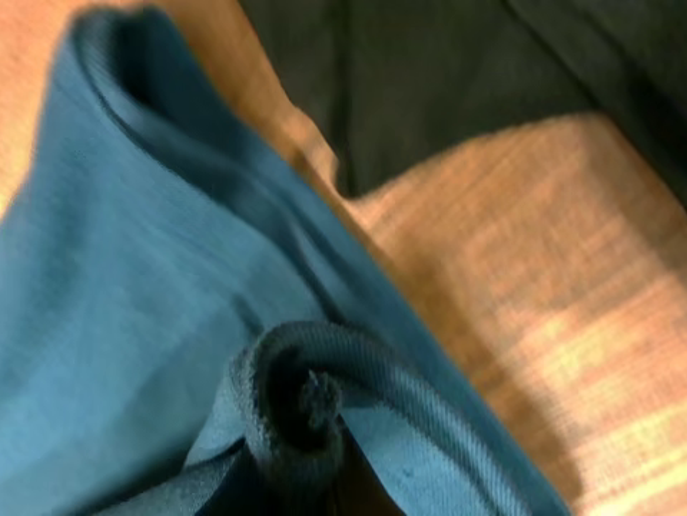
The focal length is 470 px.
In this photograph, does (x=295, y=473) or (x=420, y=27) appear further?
(x=420, y=27)

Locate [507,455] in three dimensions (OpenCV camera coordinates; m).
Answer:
(0.043, 0.052, 0.126)

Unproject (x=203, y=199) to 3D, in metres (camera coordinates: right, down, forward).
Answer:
(-0.040, -0.017, 0.130)

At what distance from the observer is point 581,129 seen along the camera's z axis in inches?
4.03

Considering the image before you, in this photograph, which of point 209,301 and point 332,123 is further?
point 209,301

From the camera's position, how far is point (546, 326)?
117mm

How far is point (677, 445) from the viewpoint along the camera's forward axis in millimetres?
115

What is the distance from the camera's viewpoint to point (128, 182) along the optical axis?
143 mm

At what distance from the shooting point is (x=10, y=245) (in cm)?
16.8

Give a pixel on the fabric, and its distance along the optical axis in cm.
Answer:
(118,287), 16.0 cm

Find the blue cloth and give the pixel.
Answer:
(296, 409)

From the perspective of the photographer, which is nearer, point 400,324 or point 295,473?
point 295,473

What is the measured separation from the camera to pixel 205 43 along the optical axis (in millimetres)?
125

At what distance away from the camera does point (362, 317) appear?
126 millimetres

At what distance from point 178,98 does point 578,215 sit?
0.107m

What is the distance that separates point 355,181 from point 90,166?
0.093 metres

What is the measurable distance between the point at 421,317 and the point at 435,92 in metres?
0.057

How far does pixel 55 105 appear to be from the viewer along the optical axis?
0.142 metres

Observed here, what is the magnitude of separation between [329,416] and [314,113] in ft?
0.232
